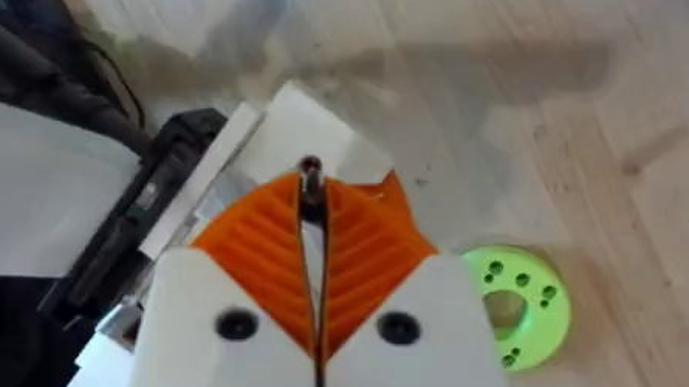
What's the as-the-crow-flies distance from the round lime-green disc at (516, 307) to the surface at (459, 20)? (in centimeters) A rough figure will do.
About 20 cm
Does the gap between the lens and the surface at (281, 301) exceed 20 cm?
Nope
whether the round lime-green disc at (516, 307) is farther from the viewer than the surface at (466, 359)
Yep
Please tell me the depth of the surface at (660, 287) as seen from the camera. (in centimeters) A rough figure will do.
About 40 cm
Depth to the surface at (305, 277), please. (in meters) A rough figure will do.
About 0.13 m
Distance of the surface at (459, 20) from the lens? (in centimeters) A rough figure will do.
About 37 cm
